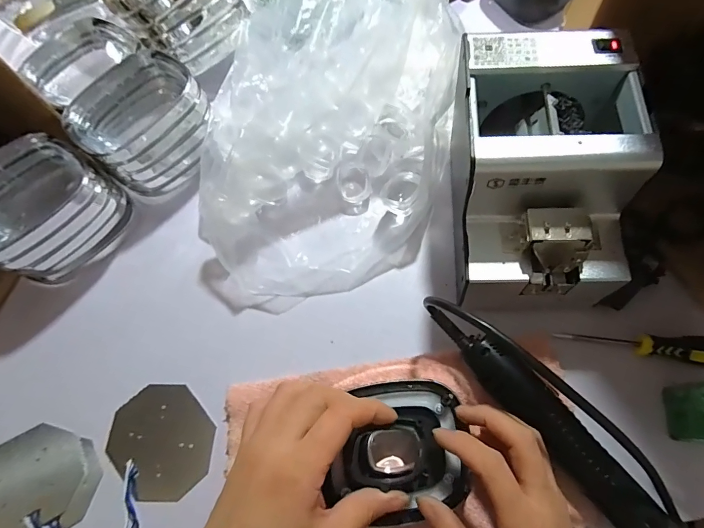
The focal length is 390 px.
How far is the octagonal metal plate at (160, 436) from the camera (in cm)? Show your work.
Endpoints: (160, 384), (160, 502)
Physical size ≈ 10.3 cm
Apparent size = 502 - 384 = 118 px
Depth = focal length · physical size / apparent size = 390 · 10.3 / 118 = 34.0 cm
